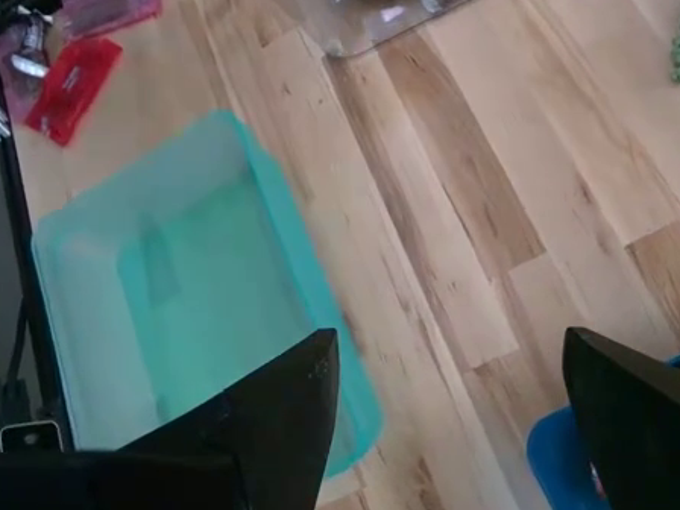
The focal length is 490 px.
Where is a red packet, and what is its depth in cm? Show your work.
Position in the image: (76, 76)
Opposite edges: (43, 133), (98, 40)
Size in pixels = √((98 - 43)² + (133 - 40)²) = 108 px
True size ≈ 10.5 cm
Depth = focal length · true size / size in pixels = 490 · 10.5 / 108 = 47.6 cm
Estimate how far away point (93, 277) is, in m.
0.399
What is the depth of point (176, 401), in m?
0.382
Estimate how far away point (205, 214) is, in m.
0.408
